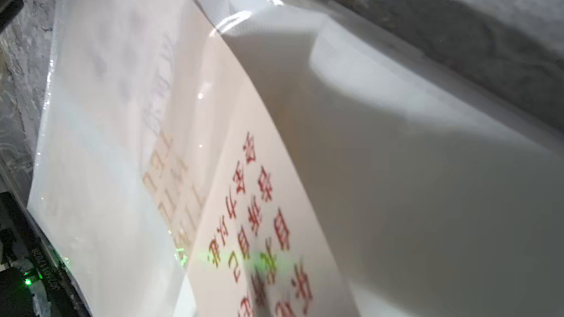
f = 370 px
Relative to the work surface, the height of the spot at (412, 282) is 2 cm.
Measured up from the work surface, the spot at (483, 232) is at 2 cm.
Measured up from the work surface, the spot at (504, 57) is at 0 cm.
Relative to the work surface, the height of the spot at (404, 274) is 2 cm.
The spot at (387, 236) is 2 cm above the work surface.
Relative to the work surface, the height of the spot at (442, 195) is 2 cm.
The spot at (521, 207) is 2 cm above the work surface.
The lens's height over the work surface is 12 cm.
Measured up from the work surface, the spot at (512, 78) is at 0 cm.
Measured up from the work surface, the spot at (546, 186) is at 2 cm.
